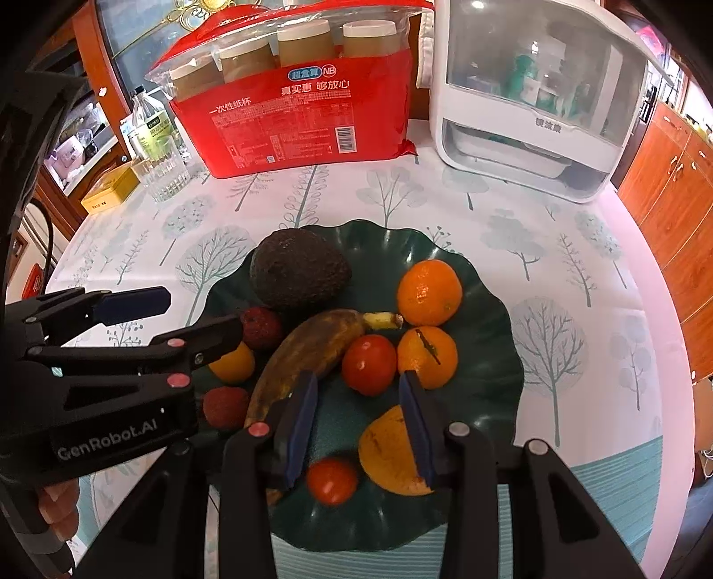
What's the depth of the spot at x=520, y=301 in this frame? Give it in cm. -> 20 centimetres
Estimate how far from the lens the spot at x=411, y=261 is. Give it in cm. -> 21 centimetres
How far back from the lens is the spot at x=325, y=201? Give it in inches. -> 11 inches
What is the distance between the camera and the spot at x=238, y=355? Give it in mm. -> 167 millimetres
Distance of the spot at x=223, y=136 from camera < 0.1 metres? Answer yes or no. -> no
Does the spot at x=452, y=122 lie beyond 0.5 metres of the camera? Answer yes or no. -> no
